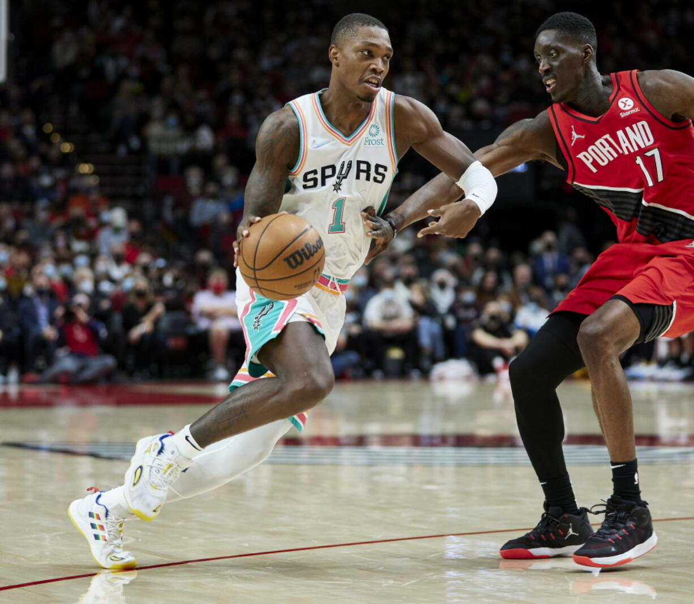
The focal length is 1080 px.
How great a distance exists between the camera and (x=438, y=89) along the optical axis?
21016 millimetres

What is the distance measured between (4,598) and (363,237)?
76.8 inches

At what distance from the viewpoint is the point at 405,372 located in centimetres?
1608

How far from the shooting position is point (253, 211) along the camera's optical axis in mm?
4129

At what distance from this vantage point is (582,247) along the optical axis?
18047mm

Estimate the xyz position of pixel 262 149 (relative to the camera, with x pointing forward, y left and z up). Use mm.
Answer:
(4180, 327, 590)

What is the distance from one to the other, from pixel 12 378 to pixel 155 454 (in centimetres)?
1142

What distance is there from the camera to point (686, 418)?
948 centimetres

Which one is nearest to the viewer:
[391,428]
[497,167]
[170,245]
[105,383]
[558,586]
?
[558,586]

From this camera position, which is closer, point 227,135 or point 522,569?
point 522,569

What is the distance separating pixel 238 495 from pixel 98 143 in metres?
15.9

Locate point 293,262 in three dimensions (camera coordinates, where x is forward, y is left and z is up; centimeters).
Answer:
(386, 19, 14)

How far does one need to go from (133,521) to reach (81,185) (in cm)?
1436

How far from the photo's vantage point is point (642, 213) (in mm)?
4234

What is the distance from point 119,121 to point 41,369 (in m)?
6.90

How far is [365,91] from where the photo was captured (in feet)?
14.0

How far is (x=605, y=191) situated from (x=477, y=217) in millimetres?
520

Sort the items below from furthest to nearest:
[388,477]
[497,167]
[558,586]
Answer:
[388,477] > [497,167] > [558,586]

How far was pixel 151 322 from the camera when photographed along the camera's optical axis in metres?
14.8

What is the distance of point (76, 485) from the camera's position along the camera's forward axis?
5.62 metres

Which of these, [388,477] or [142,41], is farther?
[142,41]

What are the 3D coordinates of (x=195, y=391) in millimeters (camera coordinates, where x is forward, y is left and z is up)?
(12750, 1787, -1059)
